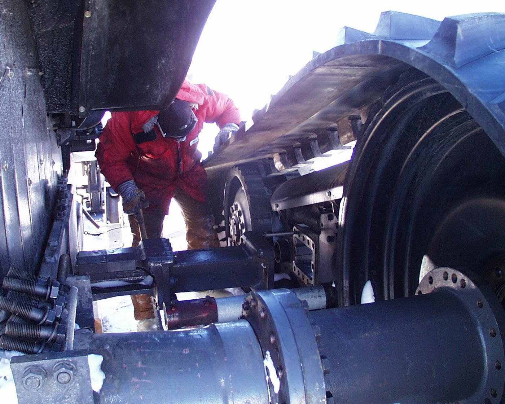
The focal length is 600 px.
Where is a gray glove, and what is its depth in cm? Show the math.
Location: (132, 198)
Endpoints: (124, 181), (141, 223)
Apparent size = sqrt((141 - 124)**2 + (223 - 181)**2) = 45 px
True size ~ 26.9 cm
Depth = focal length * true size / apparent size = 600 * 26.9 / 45 = 358.7 cm
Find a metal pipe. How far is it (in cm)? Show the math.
Location: (228, 308)
Endpoints: (165, 317), (324, 294)
Apparent size = sqrt((324 - 165)**2 + (317 - 294)**2) = 161 px
True size ~ 65.8 cm
Depth = focal length * true size / apparent size = 600 * 65.8 / 161 = 245.2 cm
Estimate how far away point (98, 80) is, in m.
2.196
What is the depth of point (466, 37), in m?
1.690
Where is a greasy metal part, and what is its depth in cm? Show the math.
Location: (178, 267)
Endpoints: (77, 273), (272, 263)
Apparent size = sqrt((272 - 77)**2 + (273 - 263)**2) = 195 px
True size ~ 88.5 cm
Depth = focal length * true size / apparent size = 600 * 88.5 / 195 = 272.3 cm
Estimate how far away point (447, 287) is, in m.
1.988
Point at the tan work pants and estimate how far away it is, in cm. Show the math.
Location: (193, 237)
Endpoints: (135, 319), (198, 201)
Apparent size = sqrt((198 - 135)**2 + (319 - 201)**2) = 134 px
True size ~ 89.0 cm
Depth = focal length * true size / apparent size = 600 * 89.0 / 134 = 398.5 cm
